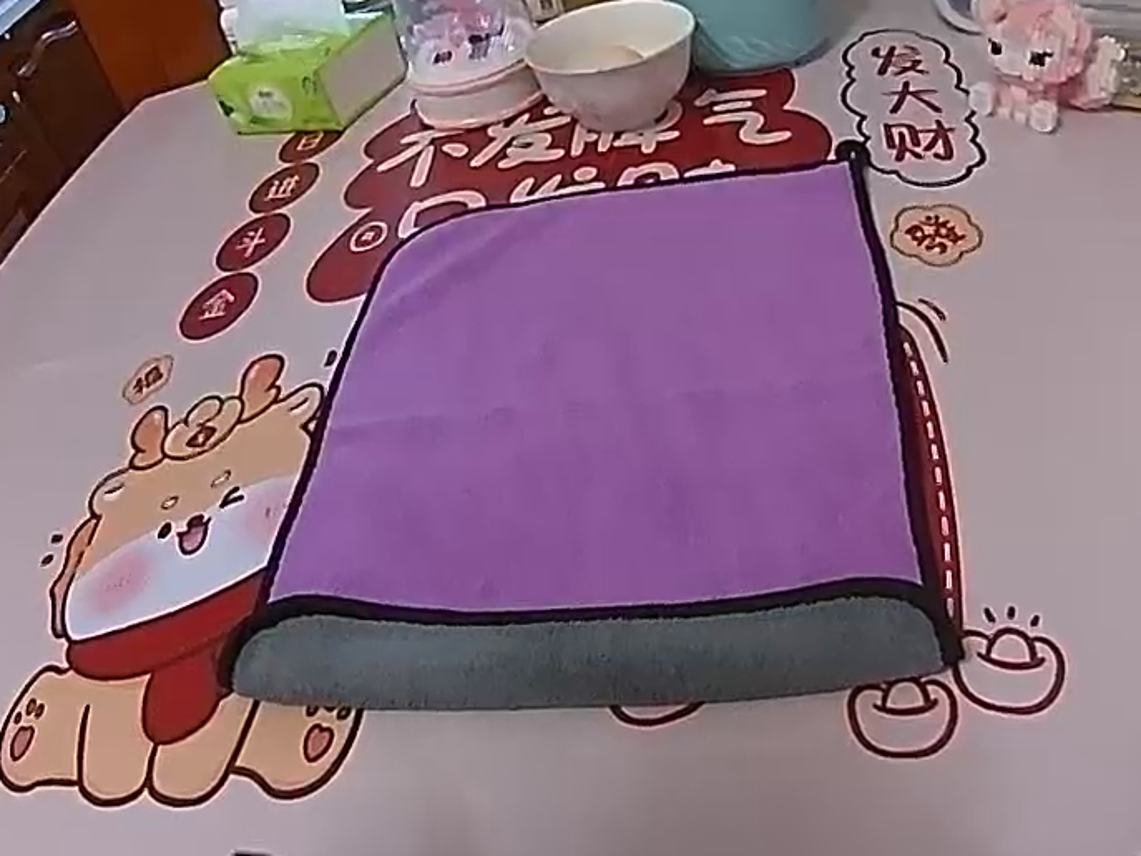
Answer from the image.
Question: would the towel be more than 0.38 m across
A) Yes
B) No
Answer: B) No

Question: Estimate depth: the towel.
A) 0.868 m
B) 0.465 m
Answer: B) 0.465 m

